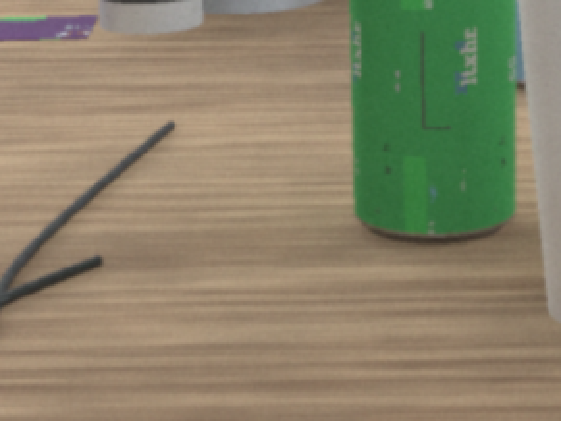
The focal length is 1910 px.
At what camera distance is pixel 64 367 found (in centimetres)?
52.0

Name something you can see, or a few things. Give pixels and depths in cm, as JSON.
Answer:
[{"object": "card", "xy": [8, 29], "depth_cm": 95.4}]

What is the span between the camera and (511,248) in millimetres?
607

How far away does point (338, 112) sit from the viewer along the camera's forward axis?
0.777 m

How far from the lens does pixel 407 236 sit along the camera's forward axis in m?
0.610

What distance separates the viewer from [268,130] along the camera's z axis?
754mm
